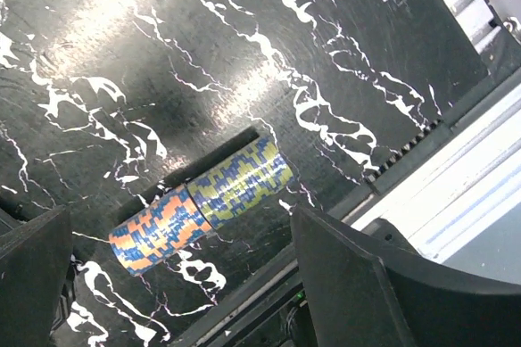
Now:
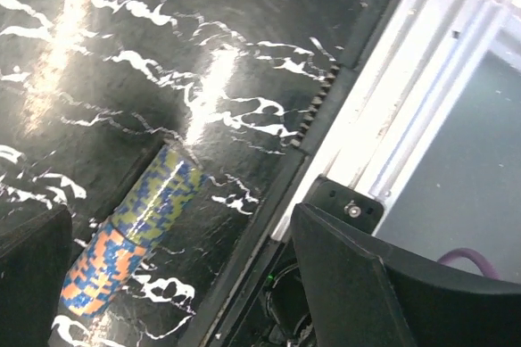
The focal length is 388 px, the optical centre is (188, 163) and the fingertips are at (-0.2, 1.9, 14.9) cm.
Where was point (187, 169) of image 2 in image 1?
[280, 166]
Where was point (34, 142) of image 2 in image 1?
[139, 88]
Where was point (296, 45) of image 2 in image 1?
[413, 88]
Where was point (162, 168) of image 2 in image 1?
[258, 156]
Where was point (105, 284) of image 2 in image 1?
[161, 246]
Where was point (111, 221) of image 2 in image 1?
[188, 189]
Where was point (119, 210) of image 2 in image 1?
[197, 181]
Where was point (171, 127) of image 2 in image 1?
[270, 121]
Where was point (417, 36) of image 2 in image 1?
[520, 120]
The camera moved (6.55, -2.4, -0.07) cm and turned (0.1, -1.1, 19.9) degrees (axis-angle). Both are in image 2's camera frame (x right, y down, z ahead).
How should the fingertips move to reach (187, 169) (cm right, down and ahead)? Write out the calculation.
Same point in image 1: (280, 166)
Lens distortion: small
Without the rotation = (280, 166) rotated by (-0.1, 1.1, -19.9) degrees = (283, 134)
Disparity in x = 283 - 187 = 96 px
Pixels from centre = 283 - 188 = 95 px
Depth = (focal length × move right - pixels from centre × move ahead) / disparity = (388 × 6.55 - 95 × (-0.07)) / 96 = (2541.4 - (-6.65)) / 96 = 2548.05 / 96 = 26.5 cm
Right of the camera = (x - centre x) × depth / focal length = (187 - 188) × 26.5 / 388 = -0.1 cm
Down from the camera = (y - centre y) × depth / focal length = (169 - 163) × 26.5 / 388 = 0.4 cm
Offset = (right, down, depth) - fingertips = (-0.1, 0.4, 26.5) - (-0.2, 1.9, 14.9) = (0.1, -1.5, 11.6) cm
Between the fingers? no
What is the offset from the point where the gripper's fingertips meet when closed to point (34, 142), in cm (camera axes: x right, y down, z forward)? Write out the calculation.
Same point in image 1: (139, 88)
Lens distortion: small
Without the rotation = (139, 88) rotated by (-0.1, 1.1, -19.9) degrees = (124, 109)
Disparity in x = 124 - 34 = 90 px
Pixels from centre = 124 - 188 = -64 px
Depth = (focal length × move right - pixels from centre × move ahead) / disparity = (388 × 6.55 - (-64) × (-0.07)) / 90 = (2541.4 - 4.48) / 90 = 2536.92 / 90 = 28.2 cm
Right of the camera = (x - centre x) × depth / focal length = (34 - 188) × 28.2 / 388 = -11.2 cm
Down from the camera = (y - centre y) × depth / focal length = (142 - 163) × 28.2 / 388 = -1.5 cm
Offset = (right, down, depth) - fingertips = (-11.2, -1.5, 28.2) - (-0.2, 1.9, 14.9) = (-11.0, -3.4, 13.3) cm
Between the fingers? no
